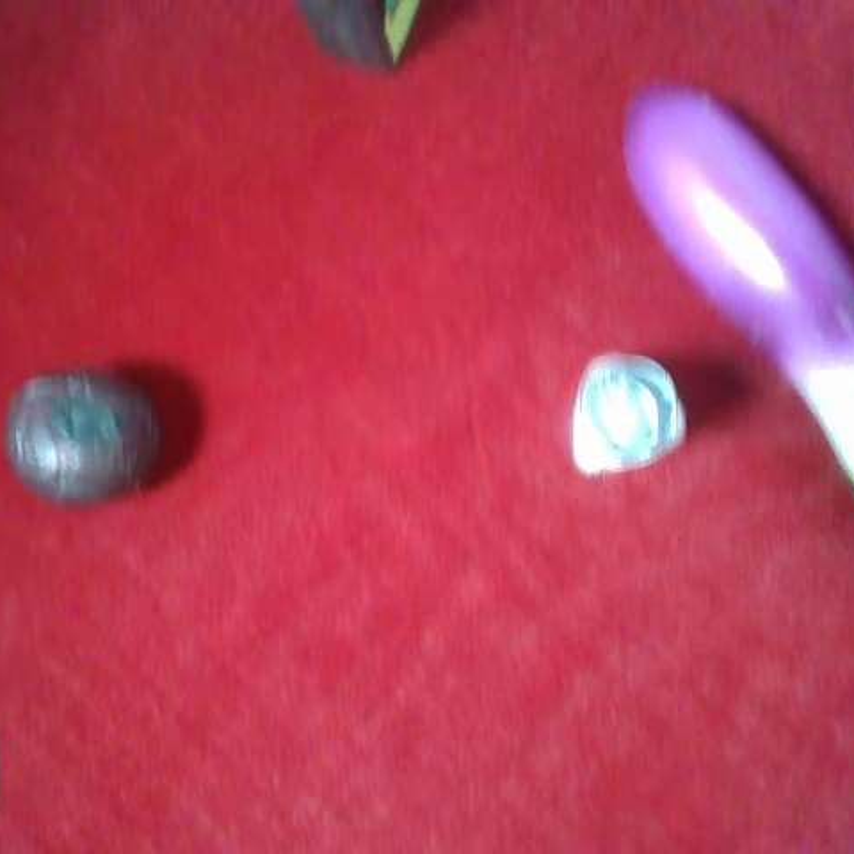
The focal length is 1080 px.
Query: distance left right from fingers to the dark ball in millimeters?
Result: That's 123 mm to the left.
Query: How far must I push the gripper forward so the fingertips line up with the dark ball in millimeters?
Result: 278 mm in the pointing direction.
